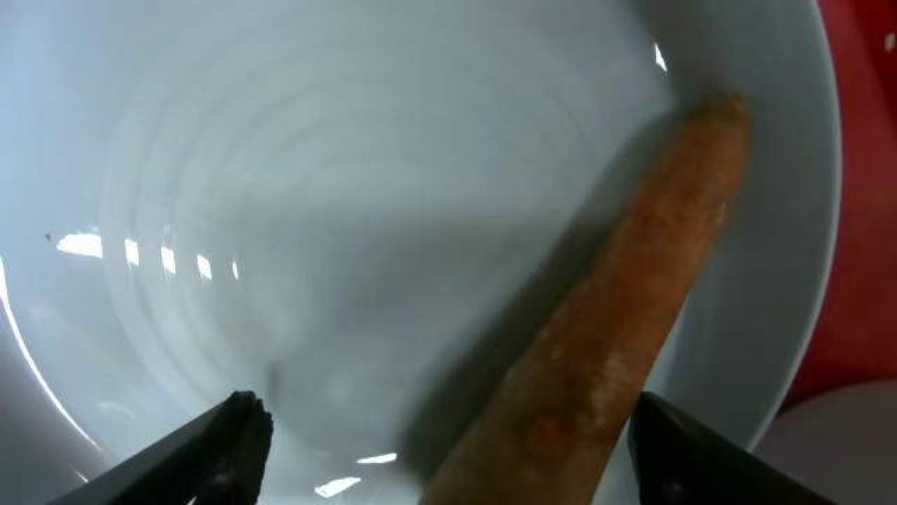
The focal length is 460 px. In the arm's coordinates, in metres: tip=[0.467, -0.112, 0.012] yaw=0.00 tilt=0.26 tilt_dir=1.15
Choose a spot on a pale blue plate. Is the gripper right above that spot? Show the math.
Pale blue plate: at (352, 184)
Going straight down, the gripper lands at: (438, 381)
Offset right in the picture: about -0.018 m
Offset up in the picture: about 0.047 m
Picture right, in the arm's axes = (cos(yaw), sin(yaw)) = (cos(0.00), sin(0.00)) = (1.000, 0.000)
Picture up, in the arm's axes = (-sin(yaw), cos(yaw)) = (0.000, 1.000)
Move = offset right * picture right + offset up * picture up = -0.018 * (1.000, 0.000) + 0.047 * (0.000, 1.000) = (-0.018, 0.047) m
Goal = tip + move = (0.467, -0.112) + (-0.018, 0.047) = (0.449, -0.065) m
Length of the move = sqrt((-0.018)^2 + 0.047^2) = 0.050 m
Lined up (within 0.02 m)? 0.050 >= 0.02, so no
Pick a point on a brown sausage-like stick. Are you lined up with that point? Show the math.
Brown sausage-like stick: at (617, 323)
Going straight down, the gripper lands at: (438, 381)
Offset right in the picture: about 0.033 m
Offset up in the picture: about 0.022 m
Picture right, in the arm's axes = (cos(yaw), sin(yaw)) = (cos(0.00), sin(0.00)) = (1.000, 0.000)
Picture up, in the arm's axes = (-sin(yaw), cos(yaw)) = (0.000, 1.000)
Move = offset right * picture right + offset up * picture up = 0.033 * (1.000, 0.000) + 0.022 * (0.000, 1.000) = (0.033, 0.022) m
Goal = tip + move = (0.467, -0.112) + (0.033, 0.022) = (0.500, -0.090) m
Length of the move = sqrt(0.033^2 + 0.022^2) = 0.040 m
Lined up (within 0.02 m)? 0.040 >= 0.02, so no
